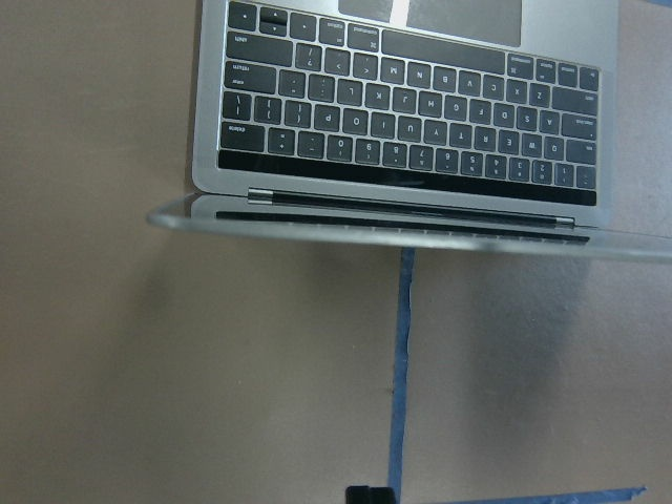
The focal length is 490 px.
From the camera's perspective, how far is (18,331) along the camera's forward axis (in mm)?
276

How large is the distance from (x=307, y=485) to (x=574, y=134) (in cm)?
31.2

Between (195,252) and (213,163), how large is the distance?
56 mm

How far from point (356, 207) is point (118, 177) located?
146mm

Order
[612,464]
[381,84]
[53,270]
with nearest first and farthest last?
[53,270]
[381,84]
[612,464]

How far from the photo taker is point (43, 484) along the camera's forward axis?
278 mm

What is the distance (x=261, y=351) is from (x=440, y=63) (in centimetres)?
22.8

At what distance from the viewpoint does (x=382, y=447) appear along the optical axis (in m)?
0.330

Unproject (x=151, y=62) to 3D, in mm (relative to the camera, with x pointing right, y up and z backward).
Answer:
(-112, 117, -296)

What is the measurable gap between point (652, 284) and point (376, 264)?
0.233m

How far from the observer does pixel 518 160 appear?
13.72 inches

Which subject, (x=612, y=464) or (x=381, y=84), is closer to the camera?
(x=381, y=84)

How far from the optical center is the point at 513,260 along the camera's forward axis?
14.07 inches

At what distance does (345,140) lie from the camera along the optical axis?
0.317m

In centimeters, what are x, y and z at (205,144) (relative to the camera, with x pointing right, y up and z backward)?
(-7.9, 6.7, -29.5)

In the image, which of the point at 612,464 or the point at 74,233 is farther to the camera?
the point at 612,464

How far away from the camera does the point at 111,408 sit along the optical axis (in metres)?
0.288

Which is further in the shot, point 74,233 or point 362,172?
point 362,172

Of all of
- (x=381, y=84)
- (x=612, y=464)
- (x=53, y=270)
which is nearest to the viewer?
(x=53, y=270)

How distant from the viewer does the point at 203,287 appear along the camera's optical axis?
11.89 inches

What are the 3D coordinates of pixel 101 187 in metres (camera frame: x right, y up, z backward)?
(-0.139, 0.040, -0.288)

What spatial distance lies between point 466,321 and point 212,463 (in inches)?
7.60

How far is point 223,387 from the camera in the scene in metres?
0.304
